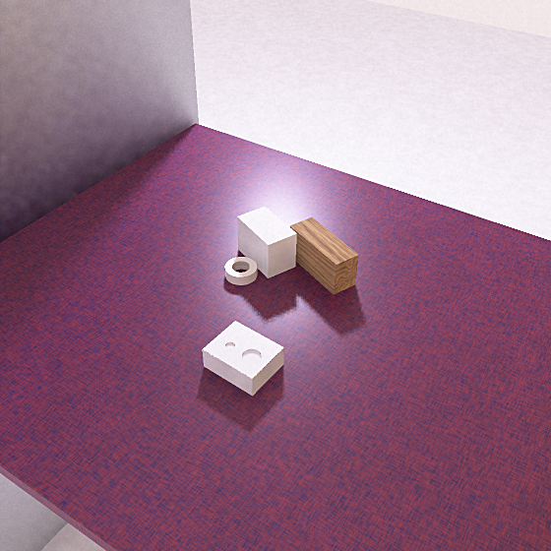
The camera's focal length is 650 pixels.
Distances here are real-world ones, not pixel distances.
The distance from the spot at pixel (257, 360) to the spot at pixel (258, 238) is 258 mm.
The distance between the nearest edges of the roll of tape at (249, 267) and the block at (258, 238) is 6 mm.
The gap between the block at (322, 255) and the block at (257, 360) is 183 mm.
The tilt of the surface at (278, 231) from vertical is 90 deg.
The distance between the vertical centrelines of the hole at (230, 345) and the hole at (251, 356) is 40 mm.
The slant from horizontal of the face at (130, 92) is 90 deg.
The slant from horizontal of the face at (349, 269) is 90 deg.
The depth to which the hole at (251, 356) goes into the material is 4 mm.
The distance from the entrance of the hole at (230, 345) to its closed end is 3 mm.
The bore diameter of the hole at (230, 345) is 15 mm.
